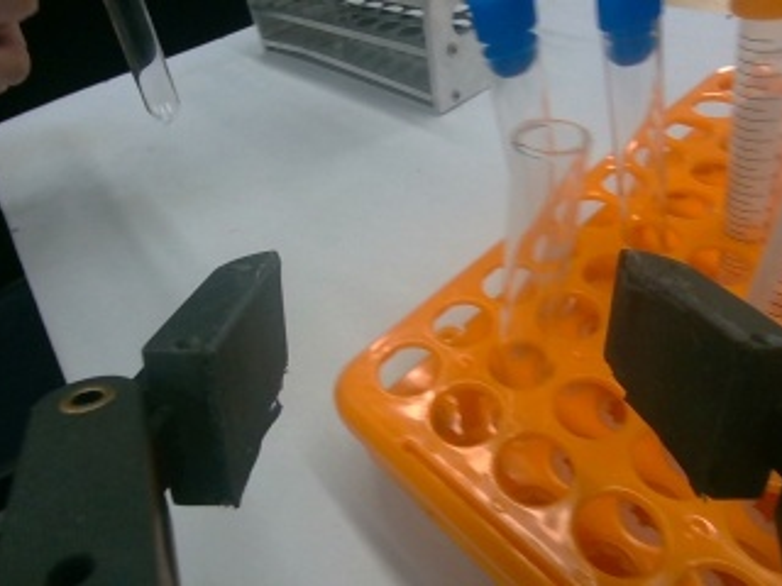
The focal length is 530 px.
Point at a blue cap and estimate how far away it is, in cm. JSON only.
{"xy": [511, 42], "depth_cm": 13.0}
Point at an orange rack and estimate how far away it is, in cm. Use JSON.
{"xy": [519, 450], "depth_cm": 13.3}
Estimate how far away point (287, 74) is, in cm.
44.9
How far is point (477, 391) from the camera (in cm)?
14.5
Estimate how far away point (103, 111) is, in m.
0.455
